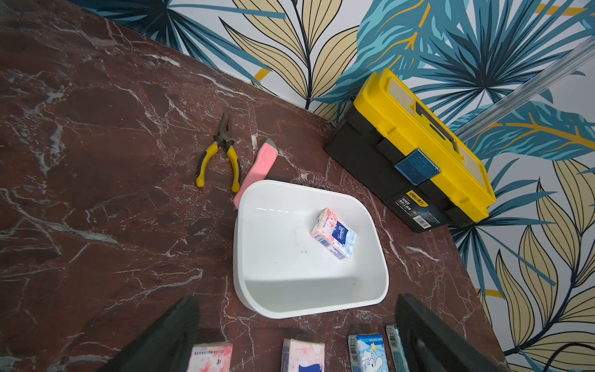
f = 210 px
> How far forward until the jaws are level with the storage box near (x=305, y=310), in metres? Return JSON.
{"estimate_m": 0.091}
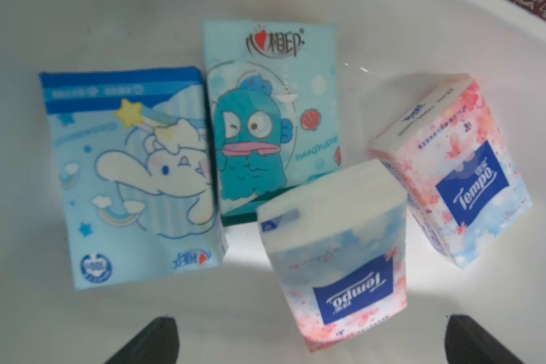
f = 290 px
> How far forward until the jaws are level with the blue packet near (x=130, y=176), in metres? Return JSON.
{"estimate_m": 0.026}
